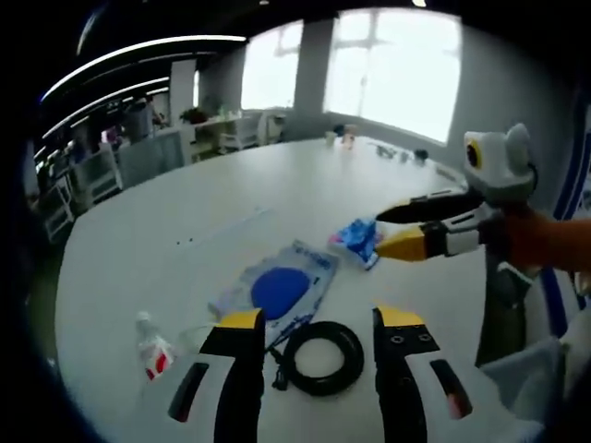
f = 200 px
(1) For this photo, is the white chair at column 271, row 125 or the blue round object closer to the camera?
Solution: the blue round object
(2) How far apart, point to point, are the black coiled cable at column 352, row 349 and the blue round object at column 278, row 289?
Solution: 5.8 in
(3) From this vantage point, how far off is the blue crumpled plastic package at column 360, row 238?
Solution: 15.8 in
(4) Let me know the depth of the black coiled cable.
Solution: 9.0 in
